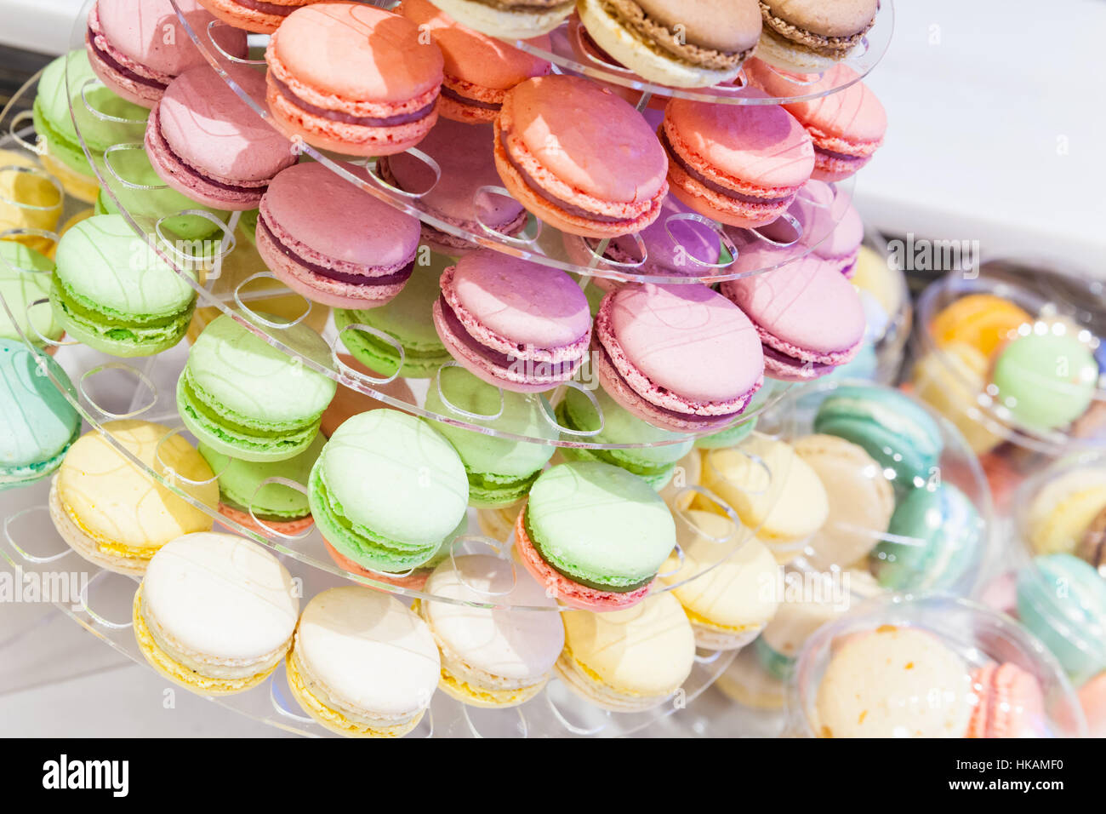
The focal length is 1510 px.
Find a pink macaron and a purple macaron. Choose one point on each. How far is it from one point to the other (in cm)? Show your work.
Pink macaron: pixel (579, 157), depth ≈ 35.2 cm
Purple macaron: pixel (334, 237), depth ≈ 37.4 cm
Difference across the image ≈ 6.3 cm
Depth difference = 37.4 − 35.2 = 2.2 cm
Distance = √(difference across the image² + depth difference²) = √(6.3² + 2.2²) = 6.7 cm
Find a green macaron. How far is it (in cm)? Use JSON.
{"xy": [387, 490], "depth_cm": 38.3}
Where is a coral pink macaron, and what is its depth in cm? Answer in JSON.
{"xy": [675, 356], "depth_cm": 38.4}
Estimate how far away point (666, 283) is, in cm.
39.3
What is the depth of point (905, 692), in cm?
46.7
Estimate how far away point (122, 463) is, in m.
0.42
